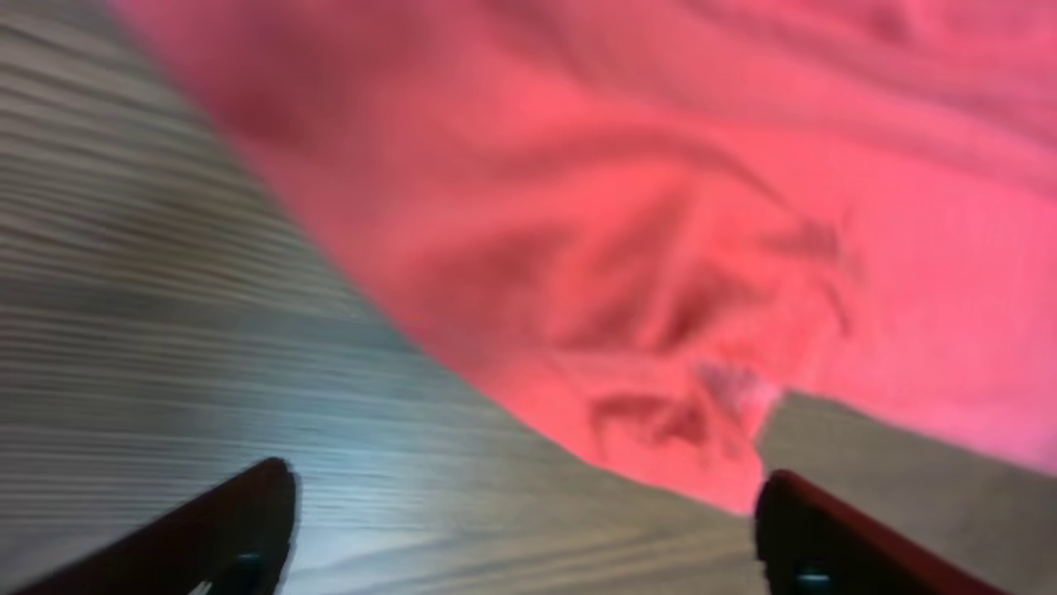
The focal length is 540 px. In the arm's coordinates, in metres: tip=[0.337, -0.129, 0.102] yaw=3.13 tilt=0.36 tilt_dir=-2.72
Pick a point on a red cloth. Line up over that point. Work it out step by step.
Red cloth: at (684, 205)
Where the gripper would land: (429, 300)
Offset right in the image: about 0.104 m
Offset up in the image: about 0.031 m
Image right, in the arm's axes = (cos(yaw), sin(yaw)) = (cos(3.13), sin(3.13)) = (-1.000, 0.012)
Image up, in the arm's axes = (-sin(yaw), cos(yaw)) = (-0.012, -1.000)
Move = offset right * image right + offset up * image up = 0.104 * (-1.000, 0.012) + 0.031 * (-0.012, -1.000) = (-0.104, -0.030) m
Goal = tip + move = (0.337, -0.129) + (-0.104, -0.030) = (0.233, -0.159) m
Distance to move = sqrt((-0.104)^2 + (-0.030)^2) = 0.108 m
Lined up before the move (within 0.02 m)? 0.108 >= 0.02, so no
